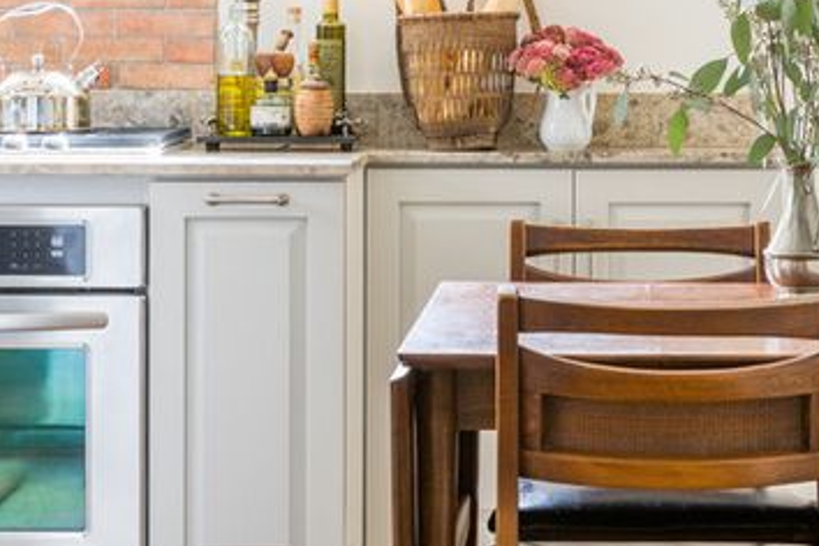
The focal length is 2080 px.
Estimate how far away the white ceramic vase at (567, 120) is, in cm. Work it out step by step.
Edges: (571, 91), (571, 155)
Real size: about 13.9 cm
Apparent size = 155 - 91 = 64 px
Distance from the camera = focal length * real size / apparent size = 2080 * 13.9 / 64 = 451.8 cm
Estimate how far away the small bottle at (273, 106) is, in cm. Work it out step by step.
Edges: (271, 74), (271, 137)
Real size: about 13.9 cm
Apparent size = 137 - 74 = 63 px
Distance from the camera = focal length * real size / apparent size = 2080 * 13.9 / 63 = 458.9 cm
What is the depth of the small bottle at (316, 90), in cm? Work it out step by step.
Edges: (313, 44), (313, 138)
Real size: about 20.6 cm
Apparent size = 138 - 44 = 94 px
Distance from the camera = focal length * real size / apparent size = 2080 * 20.6 / 94 = 455.8 cm
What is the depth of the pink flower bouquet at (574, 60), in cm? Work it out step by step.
Edges: (515, 75), (608, 44)
Real size: about 20.9 cm
Apparent size = sqrt((608 - 515)^2 + (75 - 44)^2) = 98 px
Distance from the camera = focal length * real size / apparent size = 2080 * 20.9 / 98 = 443.6 cm
